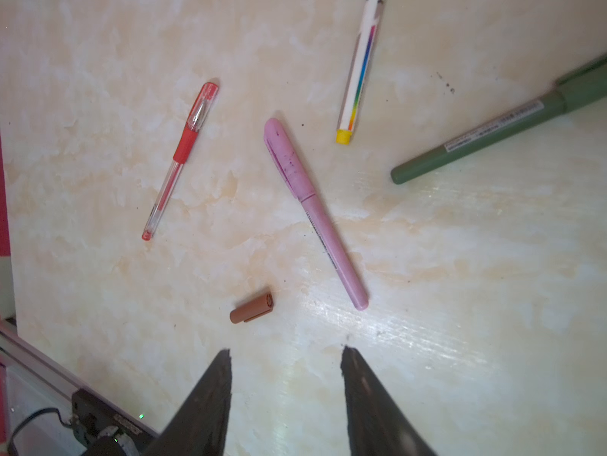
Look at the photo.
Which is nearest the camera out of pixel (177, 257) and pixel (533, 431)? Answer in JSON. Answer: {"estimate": "pixel (533, 431)"}
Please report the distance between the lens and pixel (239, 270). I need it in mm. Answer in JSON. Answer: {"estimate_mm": 216}
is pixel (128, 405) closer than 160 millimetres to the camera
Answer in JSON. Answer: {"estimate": false}
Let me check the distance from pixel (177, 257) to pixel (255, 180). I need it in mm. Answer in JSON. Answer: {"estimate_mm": 110}
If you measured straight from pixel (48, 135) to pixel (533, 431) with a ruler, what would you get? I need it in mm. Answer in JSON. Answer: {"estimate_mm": 497}
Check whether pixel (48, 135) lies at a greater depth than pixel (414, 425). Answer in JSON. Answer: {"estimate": true}
